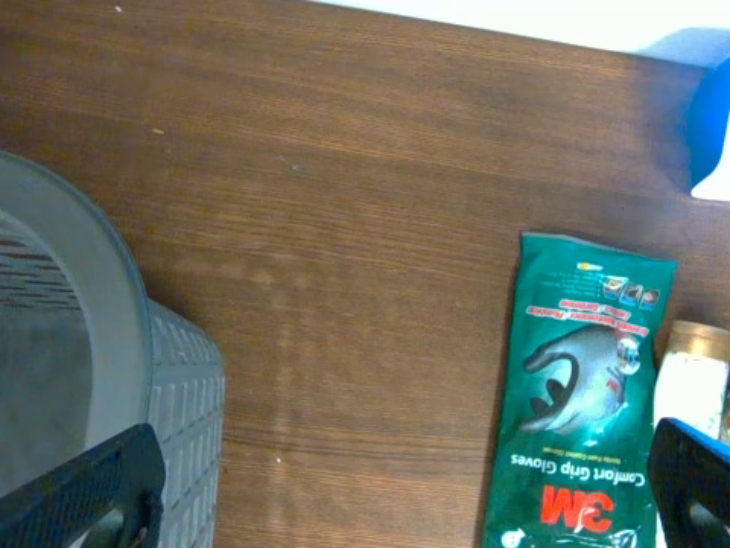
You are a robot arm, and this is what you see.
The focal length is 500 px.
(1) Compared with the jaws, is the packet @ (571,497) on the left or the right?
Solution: right
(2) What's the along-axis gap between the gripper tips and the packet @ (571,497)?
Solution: 212mm
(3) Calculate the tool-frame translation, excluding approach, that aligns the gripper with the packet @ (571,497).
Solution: 133mm right and 269mm down
